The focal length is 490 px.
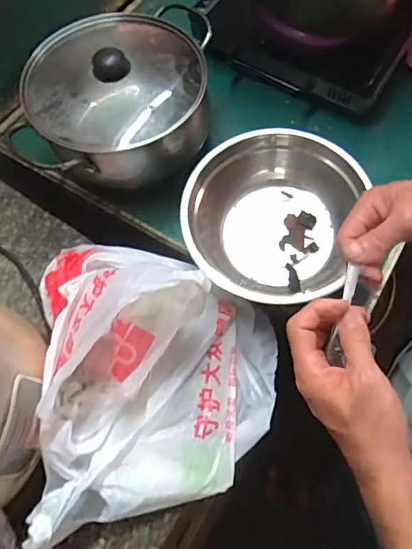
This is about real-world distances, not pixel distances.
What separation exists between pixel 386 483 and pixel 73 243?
488 millimetres

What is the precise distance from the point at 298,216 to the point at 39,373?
355mm

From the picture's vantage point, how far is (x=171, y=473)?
55.1 centimetres

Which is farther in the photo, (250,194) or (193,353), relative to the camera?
(250,194)

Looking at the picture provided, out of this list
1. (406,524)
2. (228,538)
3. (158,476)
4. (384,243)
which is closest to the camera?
(406,524)

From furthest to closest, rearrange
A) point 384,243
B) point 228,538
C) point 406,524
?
point 228,538 > point 384,243 > point 406,524

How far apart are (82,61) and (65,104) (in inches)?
2.31

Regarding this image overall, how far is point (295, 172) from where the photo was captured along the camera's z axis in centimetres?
64.5

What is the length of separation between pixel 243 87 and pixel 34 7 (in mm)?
461

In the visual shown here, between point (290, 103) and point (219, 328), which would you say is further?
point (290, 103)

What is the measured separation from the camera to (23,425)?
0.521 metres

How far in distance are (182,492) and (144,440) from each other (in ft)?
0.213

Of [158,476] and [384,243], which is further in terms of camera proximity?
[158,476]

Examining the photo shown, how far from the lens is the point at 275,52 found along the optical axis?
0.690 metres

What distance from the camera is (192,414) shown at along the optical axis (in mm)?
571

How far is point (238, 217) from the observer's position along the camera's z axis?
2.174 ft

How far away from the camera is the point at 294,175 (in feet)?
2.127

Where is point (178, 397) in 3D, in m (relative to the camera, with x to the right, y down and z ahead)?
(-0.027, 0.131, 0.567)

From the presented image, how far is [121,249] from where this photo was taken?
0.624 m

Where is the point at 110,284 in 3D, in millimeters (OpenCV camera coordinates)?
(-92, 7, 510)

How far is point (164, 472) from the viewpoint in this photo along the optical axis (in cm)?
55.0

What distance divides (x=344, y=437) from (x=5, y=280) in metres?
0.490

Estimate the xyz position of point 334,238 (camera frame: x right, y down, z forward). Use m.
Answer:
(0.172, -0.049, 0.639)
